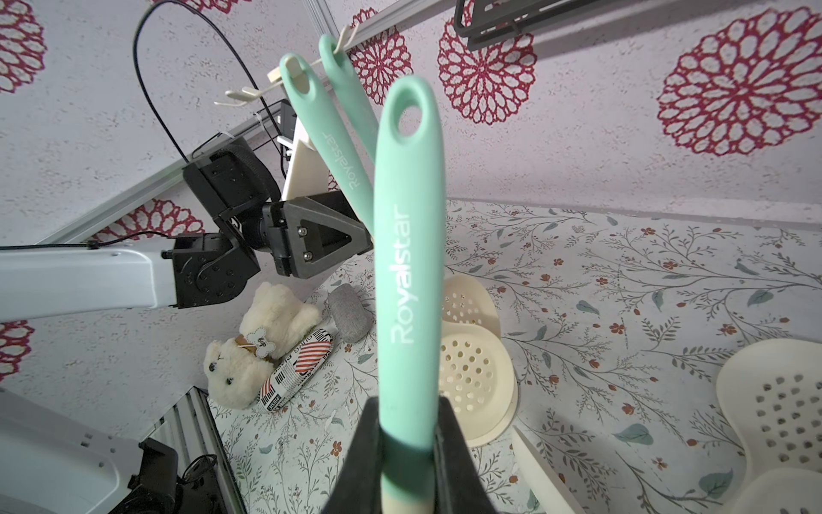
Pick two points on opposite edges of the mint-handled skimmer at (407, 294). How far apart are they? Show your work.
Real size ~ 1.6 cm
Opposite edges: (376, 294), (442, 294)
Size in pixels = 442 - 376 = 66 px
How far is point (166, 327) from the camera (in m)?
0.615
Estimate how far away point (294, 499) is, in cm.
40.1
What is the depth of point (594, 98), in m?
0.490
